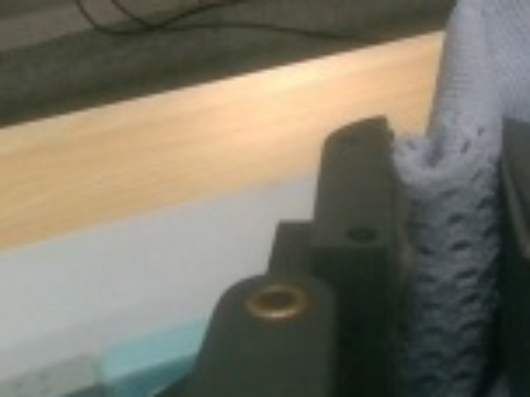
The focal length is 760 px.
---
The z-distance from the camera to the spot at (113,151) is 39.8 cm.
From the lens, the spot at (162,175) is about 38.6 cm away.
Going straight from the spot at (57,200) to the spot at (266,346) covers 32.5 cm.
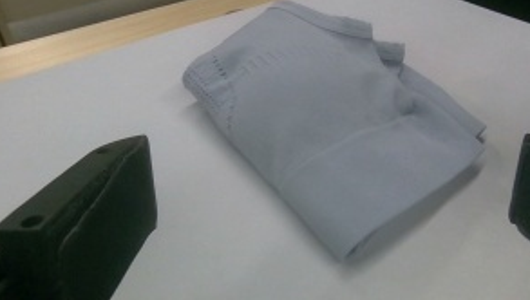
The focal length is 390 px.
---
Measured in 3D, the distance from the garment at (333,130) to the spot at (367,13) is 27.4 cm.
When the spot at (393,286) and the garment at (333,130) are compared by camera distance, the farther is the garment at (333,130).
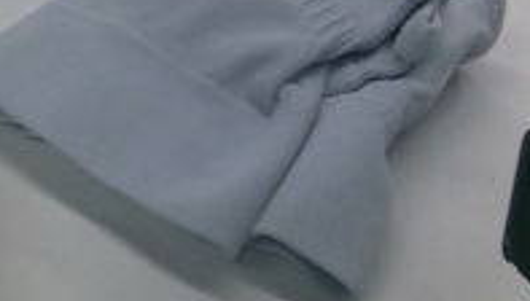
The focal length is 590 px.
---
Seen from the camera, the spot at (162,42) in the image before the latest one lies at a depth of 37.1 cm.
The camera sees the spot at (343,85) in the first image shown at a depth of 42.9 cm.
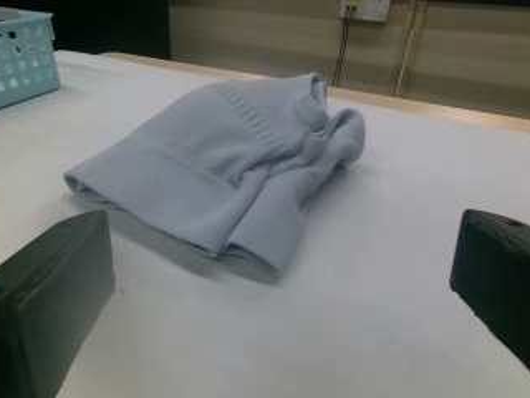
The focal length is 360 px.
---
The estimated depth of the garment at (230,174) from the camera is 23.1 cm.
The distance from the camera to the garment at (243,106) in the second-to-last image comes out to 19.9 cm.
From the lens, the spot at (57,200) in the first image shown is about 37.7 cm away.
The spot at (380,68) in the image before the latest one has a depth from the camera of 20.6 cm.
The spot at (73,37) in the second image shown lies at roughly 41.5 cm from the camera.
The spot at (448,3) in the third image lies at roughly 23.7 cm from the camera.
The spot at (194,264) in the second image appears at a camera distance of 20.6 cm.
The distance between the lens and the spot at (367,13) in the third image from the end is 44.7 cm.
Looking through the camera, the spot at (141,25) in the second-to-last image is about 20.9 cm away.
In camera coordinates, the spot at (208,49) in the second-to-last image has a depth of 20.5 cm.
